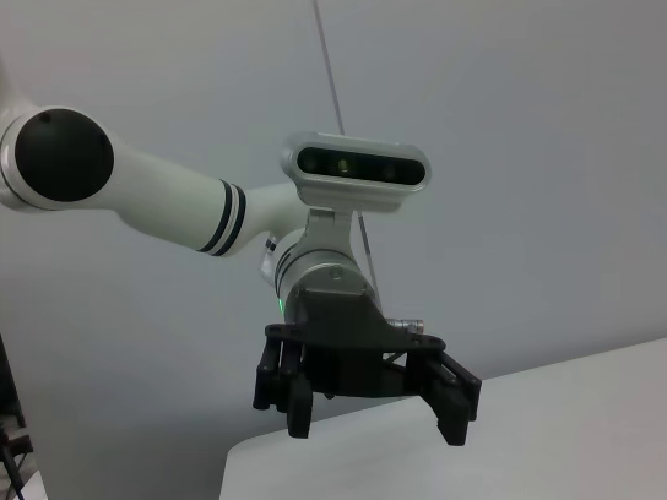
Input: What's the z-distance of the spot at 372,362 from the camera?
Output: Looks like 0.406 m.
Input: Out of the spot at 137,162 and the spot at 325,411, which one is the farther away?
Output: The spot at 325,411 is more distant.
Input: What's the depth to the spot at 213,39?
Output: 0.809 m, roughly.
